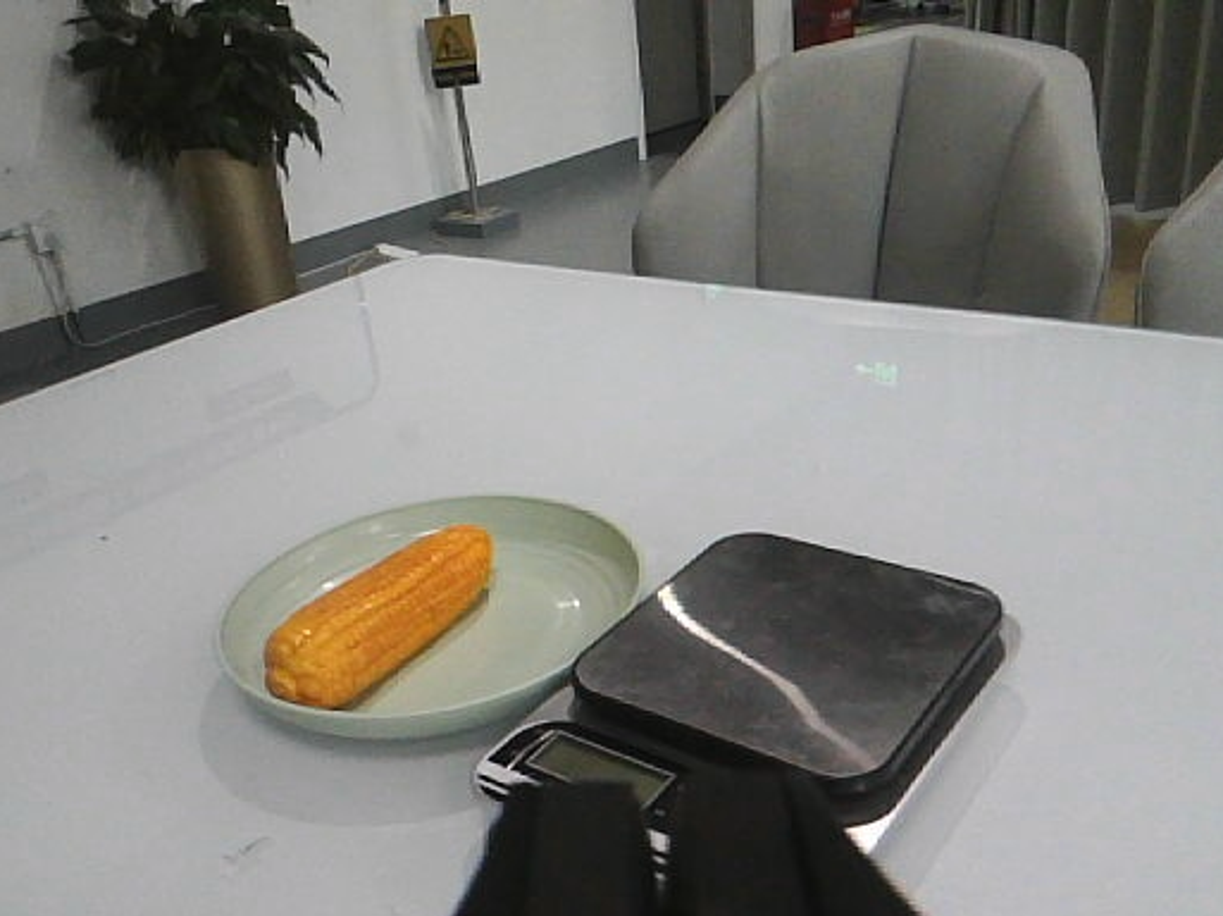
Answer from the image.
The corn stays where it is. Does the plate at pixel (x=568, y=566) need to be moved left or right to reach it? left
Quick one: the corn narrower than 4 inches? (yes/no) Yes
